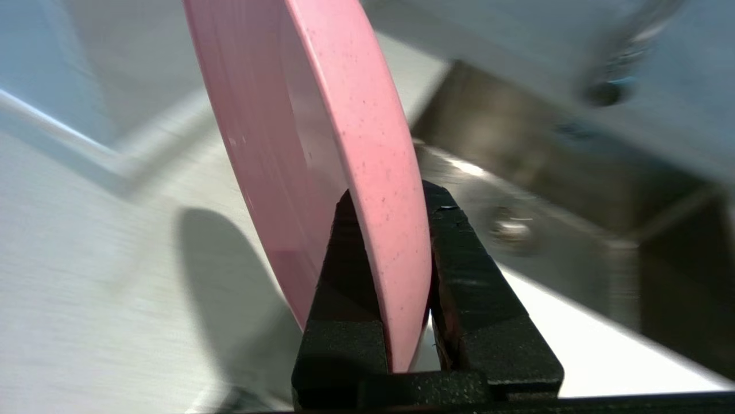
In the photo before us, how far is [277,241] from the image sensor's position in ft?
0.767

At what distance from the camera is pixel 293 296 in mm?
229

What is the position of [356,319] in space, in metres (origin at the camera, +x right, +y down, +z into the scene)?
(-0.002, 0.023, 0.079)

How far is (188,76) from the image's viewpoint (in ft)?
1.286

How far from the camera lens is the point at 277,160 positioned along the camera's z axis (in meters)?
0.202

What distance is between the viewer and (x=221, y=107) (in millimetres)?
207

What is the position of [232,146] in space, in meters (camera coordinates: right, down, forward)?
(-0.080, -0.039, 0.222)

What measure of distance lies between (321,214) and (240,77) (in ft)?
0.257

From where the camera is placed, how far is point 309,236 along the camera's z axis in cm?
21.2

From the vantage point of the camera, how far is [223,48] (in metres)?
0.176

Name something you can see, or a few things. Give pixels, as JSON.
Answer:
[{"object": "salmon-pink plate", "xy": [321, 127]}]

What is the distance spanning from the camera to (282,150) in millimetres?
194
